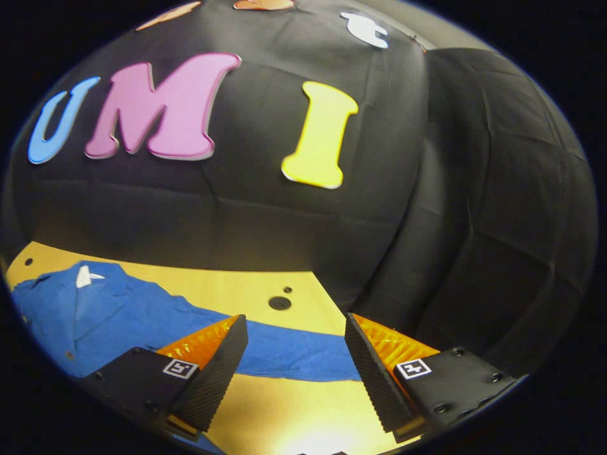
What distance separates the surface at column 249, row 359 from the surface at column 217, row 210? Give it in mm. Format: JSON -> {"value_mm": 360}
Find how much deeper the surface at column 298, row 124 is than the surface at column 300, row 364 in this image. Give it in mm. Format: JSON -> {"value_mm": 142}
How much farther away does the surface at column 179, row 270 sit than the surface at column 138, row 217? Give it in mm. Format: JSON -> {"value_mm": 86}
